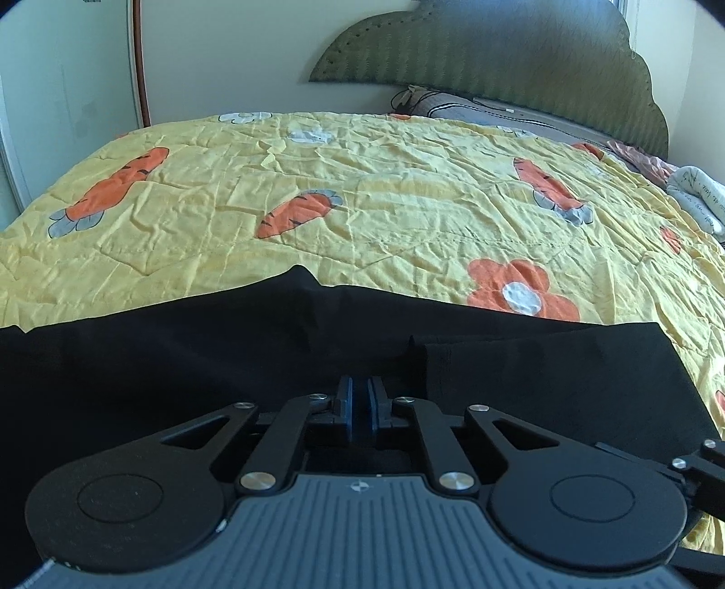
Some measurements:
Of the two, the spot at pixel (108, 295) and the spot at pixel (608, 418), which one is farther back?
the spot at pixel (108, 295)

The spot at pixel (468, 505) vs the spot at pixel (427, 210), which is nearer the lens?
the spot at pixel (468, 505)

Camera distance of the spot at pixel (316, 417)? No need to be exact.
98 millimetres

Report the depth value at the spot at pixel (250, 145). No need to be exact.
426 millimetres

Depth to the spot at pixel (195, 72), please. No need to be exact.
1030 millimetres

